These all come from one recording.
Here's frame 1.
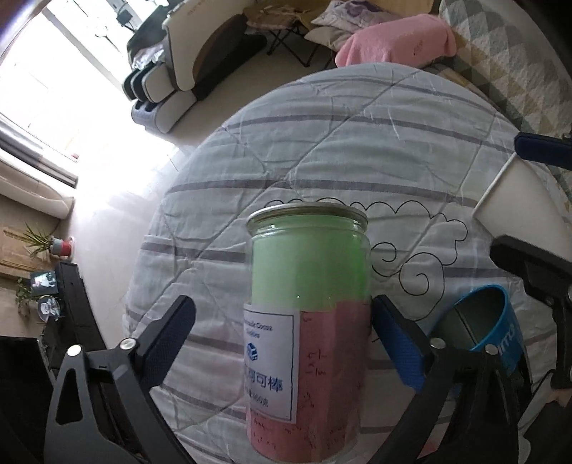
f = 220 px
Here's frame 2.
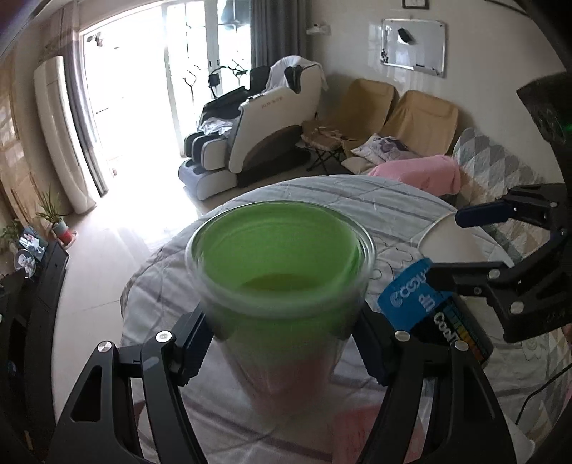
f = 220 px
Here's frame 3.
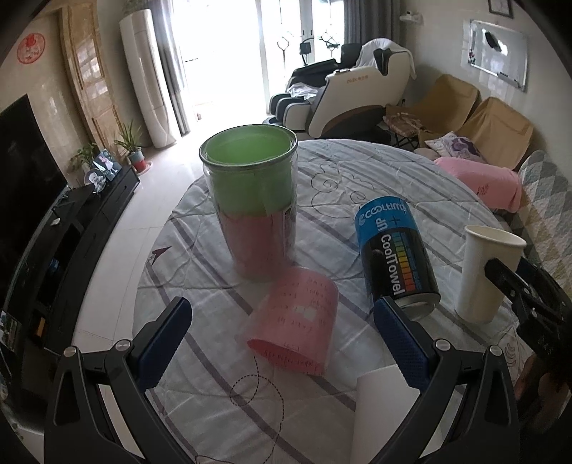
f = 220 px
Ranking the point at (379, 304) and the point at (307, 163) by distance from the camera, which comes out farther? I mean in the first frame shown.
point at (307, 163)

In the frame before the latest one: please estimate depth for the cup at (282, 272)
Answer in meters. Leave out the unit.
0.100

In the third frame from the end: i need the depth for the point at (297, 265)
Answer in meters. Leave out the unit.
0.088

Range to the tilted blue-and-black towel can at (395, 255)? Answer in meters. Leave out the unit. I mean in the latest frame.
0.158

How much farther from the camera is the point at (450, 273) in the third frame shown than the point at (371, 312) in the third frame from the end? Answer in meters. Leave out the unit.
0.097

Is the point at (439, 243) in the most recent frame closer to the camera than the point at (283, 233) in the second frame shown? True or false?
false

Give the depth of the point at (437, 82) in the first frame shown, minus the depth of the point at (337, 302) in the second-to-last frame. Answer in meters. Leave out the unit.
0.094

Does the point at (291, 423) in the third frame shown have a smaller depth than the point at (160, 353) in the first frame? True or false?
false

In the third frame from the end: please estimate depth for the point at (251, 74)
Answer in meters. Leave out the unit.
1.218

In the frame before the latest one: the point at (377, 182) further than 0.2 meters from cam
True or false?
true

